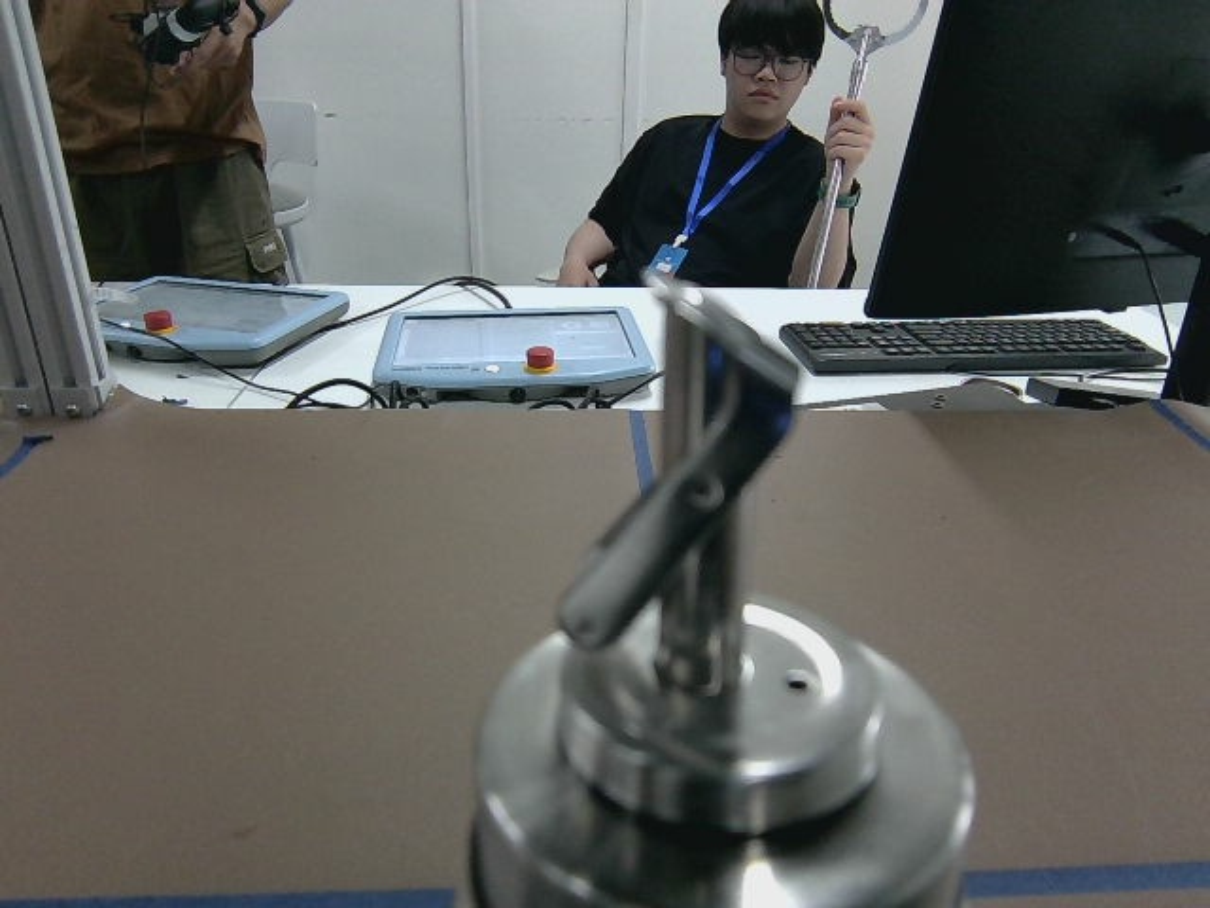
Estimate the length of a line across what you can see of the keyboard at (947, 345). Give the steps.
True size ≈ 44.1 cm
Endpoints: (789, 347), (1144, 344)
Apparent size = √((1144 - 789)² + (347 - 344)²) = 355 px
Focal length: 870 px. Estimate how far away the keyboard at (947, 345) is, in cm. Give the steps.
Depth = focal length × true size / apparent size = 870 × 44.1 / 355 = 108.1 cm
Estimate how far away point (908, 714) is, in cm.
17.9
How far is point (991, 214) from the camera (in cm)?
71.7
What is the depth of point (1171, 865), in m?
0.307
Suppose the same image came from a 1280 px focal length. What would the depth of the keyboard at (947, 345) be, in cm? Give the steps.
Depth = focal length × true size / apparent size = 1280 × 44.1 / 355 = 159.0 cm
